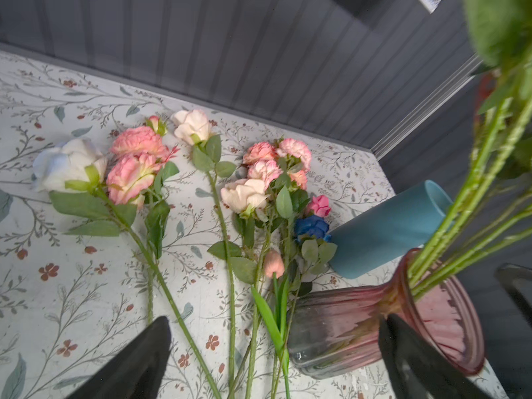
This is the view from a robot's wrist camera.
Moving the dark blue rose near (x=312, y=226) over to the blue cup near (x=396, y=226) requires a horizontal shift in the frame to the right.
Direction to move the gripper sideways, toward the vase near (x=332, y=344): right.
direction to move the pink flower near (x=266, y=171) to reach the blue cup near (x=396, y=226), left or right: right
Judged by distance to the camera, the pink flower near (x=266, y=171) versus the vase near (x=332, y=344) is farther.
Gripper direction (vertical, image) to get away from the vase near (x=332, y=344): up.
In distance from the camera, the vase near (x=332, y=344) compared with the dark blue rose near (x=312, y=226) is closer.
the on-screen vertical direction for getting the vase near (x=332, y=344) to the dark blue rose near (x=312, y=226) is up
